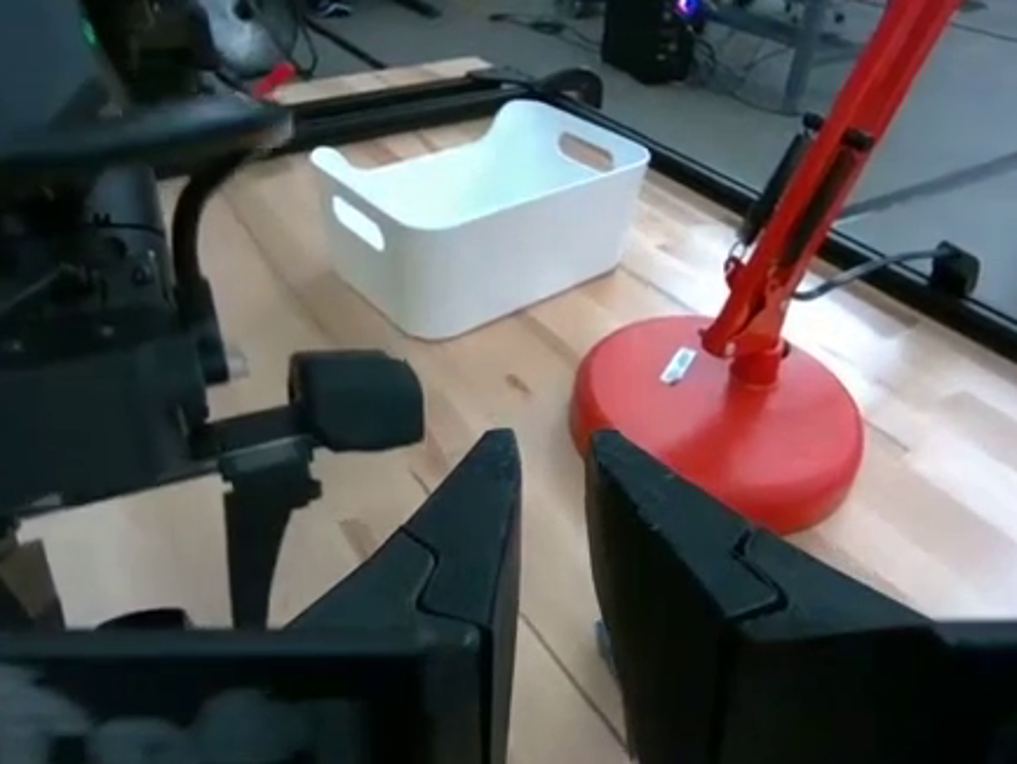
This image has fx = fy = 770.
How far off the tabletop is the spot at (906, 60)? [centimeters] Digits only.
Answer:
18.8
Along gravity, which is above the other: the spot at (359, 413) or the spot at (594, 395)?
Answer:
spot at (359, 413)
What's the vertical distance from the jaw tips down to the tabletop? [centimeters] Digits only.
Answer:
19.7
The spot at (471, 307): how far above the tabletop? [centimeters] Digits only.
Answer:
1.7
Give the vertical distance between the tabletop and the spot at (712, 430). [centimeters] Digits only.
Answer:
2.6
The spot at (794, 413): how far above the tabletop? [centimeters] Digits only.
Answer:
2.6
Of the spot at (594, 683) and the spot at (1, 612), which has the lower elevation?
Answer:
spot at (594, 683)
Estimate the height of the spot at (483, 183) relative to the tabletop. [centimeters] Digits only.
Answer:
2.9
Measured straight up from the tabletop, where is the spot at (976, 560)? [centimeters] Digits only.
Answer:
0.0
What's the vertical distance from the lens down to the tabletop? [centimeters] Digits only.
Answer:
27.7
